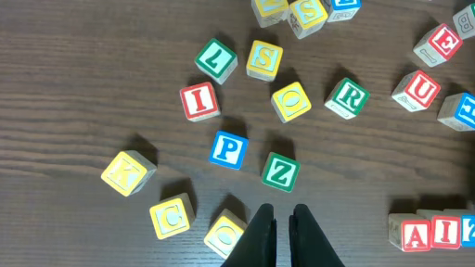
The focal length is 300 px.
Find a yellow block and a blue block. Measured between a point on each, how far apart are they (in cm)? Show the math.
Yellow block: pixel (308, 11), depth ~ 30.0 cm
Blue block: pixel (229, 146), depth ~ 28.1 cm
Gap in the image plane ~ 15.3 cm
Depth gap = 30.0 - 28.1 = 1.9 cm
Distance = sqrt(gap in the image plane**2 + depth gap**2) = sqrt(15.3**2 + 1.9**2) = 15.4 cm
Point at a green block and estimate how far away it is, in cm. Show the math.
Position in the image: (281, 169)
Edges: (264, 166), (296, 178)
Size in pixels = sqrt((296 - 264)**2 + (178 - 166)**2) = 34 px
True size ~ 3.1 cm
Depth = focal length * true size / size in pixels = 300 * 3.1 / 34 = 27.4 cm
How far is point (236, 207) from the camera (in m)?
0.305
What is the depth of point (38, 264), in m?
0.282
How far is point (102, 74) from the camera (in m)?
0.305
